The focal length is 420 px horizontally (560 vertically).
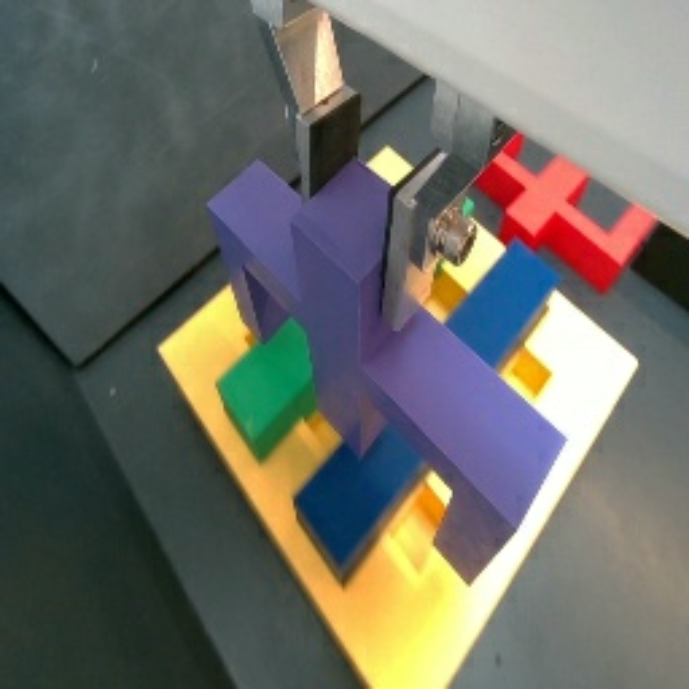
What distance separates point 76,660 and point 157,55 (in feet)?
1.10

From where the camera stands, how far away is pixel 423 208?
0.11m

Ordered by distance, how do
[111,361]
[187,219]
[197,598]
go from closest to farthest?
1. [197,598]
2. [111,361]
3. [187,219]

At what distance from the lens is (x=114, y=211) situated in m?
0.34

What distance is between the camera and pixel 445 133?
10.8cm

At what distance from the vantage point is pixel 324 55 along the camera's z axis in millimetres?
132

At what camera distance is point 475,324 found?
0.26 meters

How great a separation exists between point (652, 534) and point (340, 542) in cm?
22.9

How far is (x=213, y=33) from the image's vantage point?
0.37m

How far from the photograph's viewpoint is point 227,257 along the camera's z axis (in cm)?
21.4

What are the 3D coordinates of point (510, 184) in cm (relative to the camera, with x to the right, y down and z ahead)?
(16.3, -11.5, 39.4)

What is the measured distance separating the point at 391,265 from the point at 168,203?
296 mm

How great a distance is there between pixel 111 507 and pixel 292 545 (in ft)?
0.41

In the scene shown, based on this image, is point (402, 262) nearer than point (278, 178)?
Yes

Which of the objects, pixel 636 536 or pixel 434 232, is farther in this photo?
pixel 636 536

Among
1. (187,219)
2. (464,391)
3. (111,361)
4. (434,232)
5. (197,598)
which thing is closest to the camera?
(434,232)

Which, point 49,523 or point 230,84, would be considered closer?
point 49,523

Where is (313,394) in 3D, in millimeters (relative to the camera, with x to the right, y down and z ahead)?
(-14, 22, 259)

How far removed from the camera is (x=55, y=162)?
320 mm

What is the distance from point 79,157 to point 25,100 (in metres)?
0.04

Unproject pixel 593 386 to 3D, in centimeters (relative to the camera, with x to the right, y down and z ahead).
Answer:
(16.6, 1.9, 27.0)

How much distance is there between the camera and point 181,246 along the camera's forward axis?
372mm

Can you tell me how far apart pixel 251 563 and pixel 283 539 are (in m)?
0.06
